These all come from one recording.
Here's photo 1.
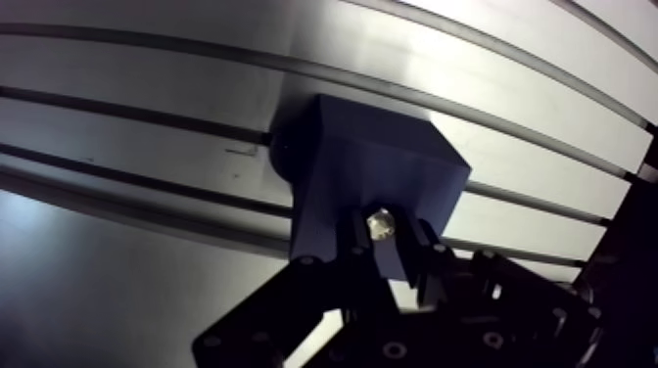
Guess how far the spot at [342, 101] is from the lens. Around 21.8 cm.
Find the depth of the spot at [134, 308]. Around 29.5 cm.
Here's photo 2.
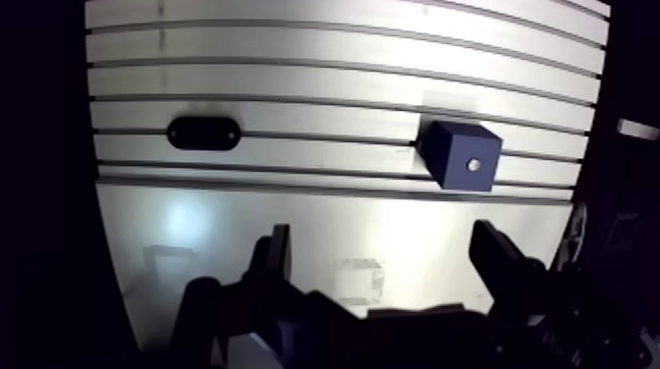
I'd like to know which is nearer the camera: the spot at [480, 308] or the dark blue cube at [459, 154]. The dark blue cube at [459, 154].
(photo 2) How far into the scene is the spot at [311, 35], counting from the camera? Around 44.9 cm.
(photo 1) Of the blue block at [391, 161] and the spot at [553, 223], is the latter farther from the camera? Yep.
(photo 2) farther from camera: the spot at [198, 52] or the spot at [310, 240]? The spot at [310, 240].
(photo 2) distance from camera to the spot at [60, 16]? Around 40.3 cm.
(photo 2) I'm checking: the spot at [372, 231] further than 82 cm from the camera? Nope.
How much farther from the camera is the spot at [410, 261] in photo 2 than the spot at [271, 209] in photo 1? 31.7 cm.
